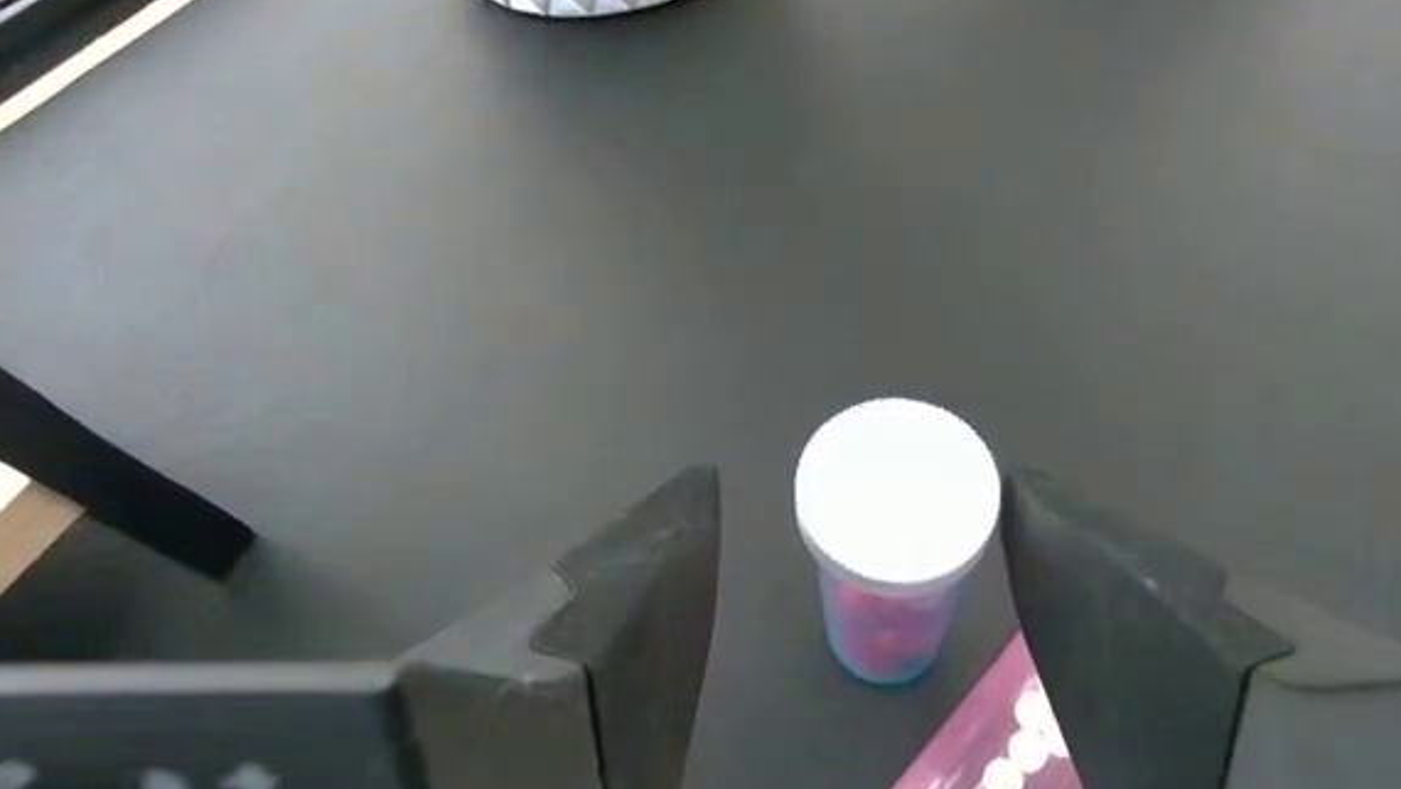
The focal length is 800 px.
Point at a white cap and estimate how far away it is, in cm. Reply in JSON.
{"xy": [900, 512], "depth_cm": 10.1}
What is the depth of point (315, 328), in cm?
20.7
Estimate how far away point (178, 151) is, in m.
0.253
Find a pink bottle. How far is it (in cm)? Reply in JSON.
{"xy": [986, 743], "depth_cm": 13.8}
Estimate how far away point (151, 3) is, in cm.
30.2
